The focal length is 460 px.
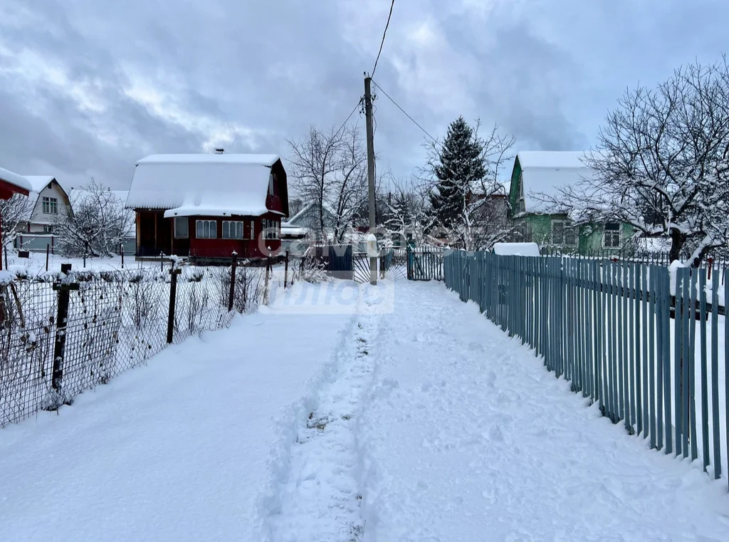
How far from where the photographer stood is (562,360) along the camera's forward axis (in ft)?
17.0

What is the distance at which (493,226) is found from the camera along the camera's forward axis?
69.3ft

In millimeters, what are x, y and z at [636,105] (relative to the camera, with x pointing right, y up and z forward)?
(7146, 4346, 11977)

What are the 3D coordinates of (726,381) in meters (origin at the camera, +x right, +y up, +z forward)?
(2.05, -0.63, 2.58)

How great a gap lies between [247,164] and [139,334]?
961 inches

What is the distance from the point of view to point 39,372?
3.98 m

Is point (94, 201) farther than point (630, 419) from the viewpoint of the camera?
Yes

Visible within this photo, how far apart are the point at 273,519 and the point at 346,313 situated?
722 centimetres

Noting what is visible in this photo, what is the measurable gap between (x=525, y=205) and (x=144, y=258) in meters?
24.8

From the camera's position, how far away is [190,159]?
98.5 ft

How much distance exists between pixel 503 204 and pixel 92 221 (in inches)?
1102

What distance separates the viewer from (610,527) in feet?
8.41

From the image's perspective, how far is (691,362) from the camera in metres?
2.96

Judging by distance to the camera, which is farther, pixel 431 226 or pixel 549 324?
pixel 431 226

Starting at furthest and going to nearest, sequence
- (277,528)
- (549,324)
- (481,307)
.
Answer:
(481,307) > (549,324) > (277,528)

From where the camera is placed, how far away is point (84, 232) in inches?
1190

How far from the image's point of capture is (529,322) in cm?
646

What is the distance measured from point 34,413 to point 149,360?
1.77 meters

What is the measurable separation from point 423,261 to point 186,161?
1932cm

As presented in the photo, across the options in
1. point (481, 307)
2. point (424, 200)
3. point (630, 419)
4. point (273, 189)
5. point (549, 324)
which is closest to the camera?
point (630, 419)

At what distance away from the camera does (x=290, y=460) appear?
11.3ft

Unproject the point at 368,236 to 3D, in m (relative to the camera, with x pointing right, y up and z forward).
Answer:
(0.13, 1.18, 15.35)

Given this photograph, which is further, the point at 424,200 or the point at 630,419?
the point at 424,200
